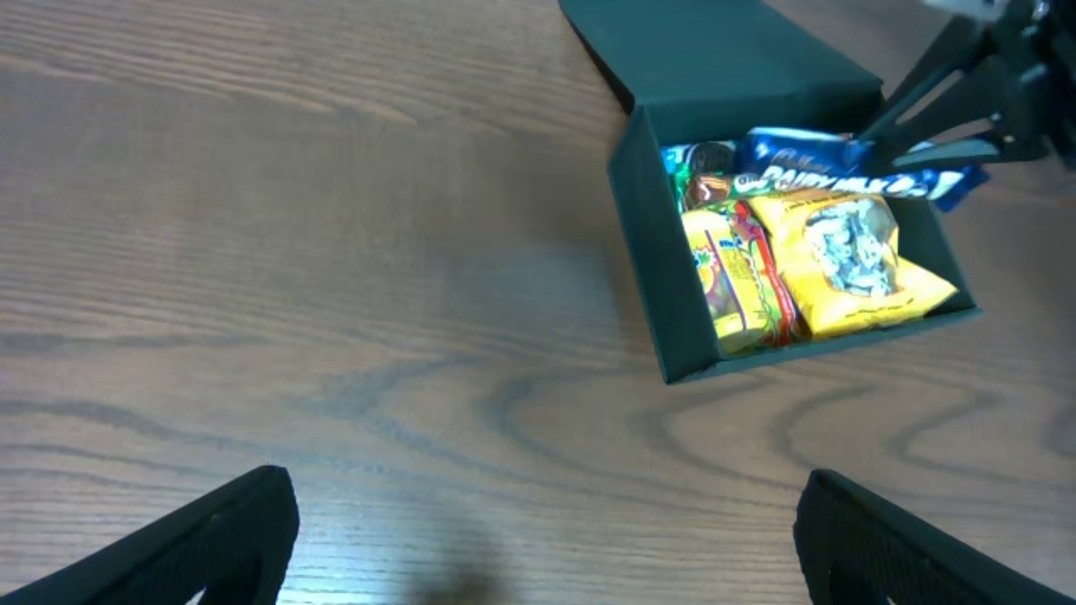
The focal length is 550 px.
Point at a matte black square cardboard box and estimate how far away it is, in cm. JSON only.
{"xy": [715, 69], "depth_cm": 41.1}
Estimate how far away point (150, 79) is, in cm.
40.3
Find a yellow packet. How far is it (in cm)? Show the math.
Position in the image: (861, 288)
Opposite edges: (786, 285), (896, 224)
Apparent size = √((896 - 786)² + (285 - 224)²) = 126 px
Actual size ≈ 9.2 cm
Depth = focal length × actual size / apparent size = 550 × 9.2 / 126 = 40.2 cm
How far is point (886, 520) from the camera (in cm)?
7.2
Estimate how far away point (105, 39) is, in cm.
40.8
